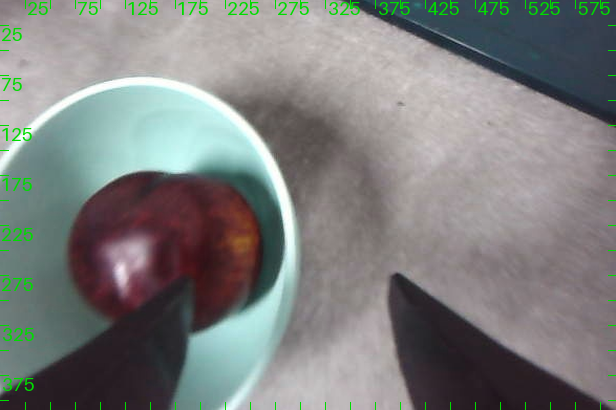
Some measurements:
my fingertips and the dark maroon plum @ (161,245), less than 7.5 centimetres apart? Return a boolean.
true
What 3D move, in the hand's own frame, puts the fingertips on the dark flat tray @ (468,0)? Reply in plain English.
Head 7.1 centimetres to the right, 6.9 centimetres up and 9.7 centimetres forward.
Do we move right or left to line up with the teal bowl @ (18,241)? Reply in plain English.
It's left for the teal bowl @ (18,241).
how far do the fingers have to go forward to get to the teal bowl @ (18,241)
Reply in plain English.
Roughly 4.9 centimetres.
